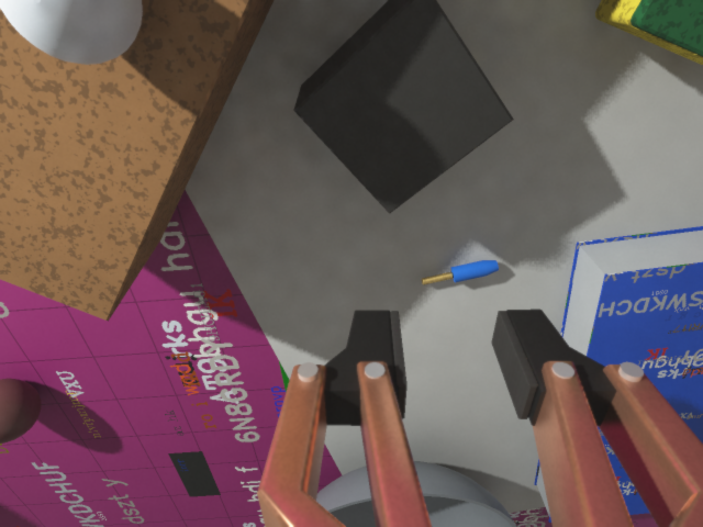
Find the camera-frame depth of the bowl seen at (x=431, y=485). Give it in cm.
About 29.6 centimetres from the camera.

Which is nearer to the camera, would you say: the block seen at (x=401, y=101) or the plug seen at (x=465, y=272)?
The block is the nearer one.

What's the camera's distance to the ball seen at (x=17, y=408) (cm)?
Around 27.2 centimetres.

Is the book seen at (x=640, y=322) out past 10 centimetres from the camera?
yes

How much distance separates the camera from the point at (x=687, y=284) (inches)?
Roughly 8.8 inches from the viewpoint.

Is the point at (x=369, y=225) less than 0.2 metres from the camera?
no

